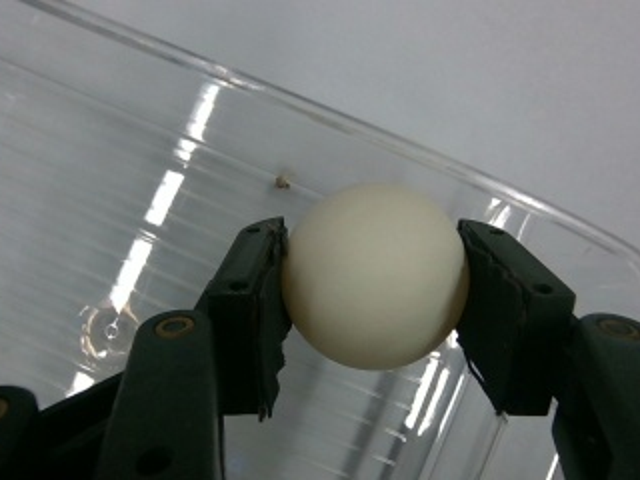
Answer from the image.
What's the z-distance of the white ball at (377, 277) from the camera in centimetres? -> 7.1 centimetres.
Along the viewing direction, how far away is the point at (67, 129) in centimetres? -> 16.4 centimetres.
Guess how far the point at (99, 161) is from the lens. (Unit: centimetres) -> 16.3 centimetres.
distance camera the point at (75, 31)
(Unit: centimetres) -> 16.5 centimetres.
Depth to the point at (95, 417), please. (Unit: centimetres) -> 6.5 centimetres.
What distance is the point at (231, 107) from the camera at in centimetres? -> 16.5 centimetres.
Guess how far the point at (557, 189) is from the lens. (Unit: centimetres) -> 16.5 centimetres.
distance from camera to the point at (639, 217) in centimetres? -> 16.5 centimetres.
